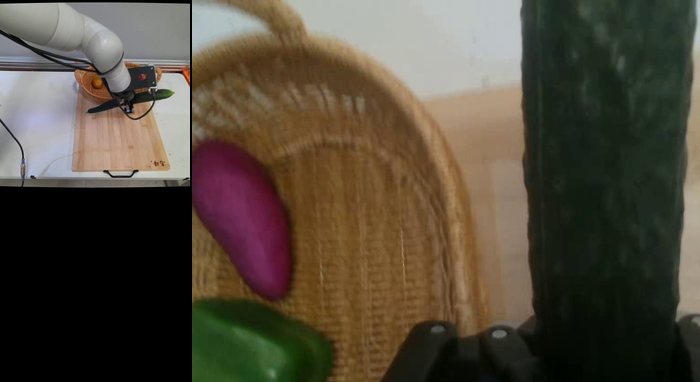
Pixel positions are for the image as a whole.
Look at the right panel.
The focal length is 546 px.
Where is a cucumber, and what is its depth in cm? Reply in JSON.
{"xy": [606, 183], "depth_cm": 11.3}
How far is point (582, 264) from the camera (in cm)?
12.0
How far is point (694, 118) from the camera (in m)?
0.278
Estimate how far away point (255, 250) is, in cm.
31.9
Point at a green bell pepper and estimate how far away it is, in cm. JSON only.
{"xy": [252, 368], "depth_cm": 28.2}
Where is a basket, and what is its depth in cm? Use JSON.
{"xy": [401, 273], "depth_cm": 31.9}
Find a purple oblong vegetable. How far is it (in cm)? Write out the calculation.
Location: (242, 219)
Edge pixels: (199, 145), (291, 282)
Apparent size = √((291 - 199)² + (282 - 145)²) = 165 px
Actual size ≈ 10.0 cm
Distance = focal length × actual size / apparent size = 546 × 10.0 / 165 = 33.1 cm
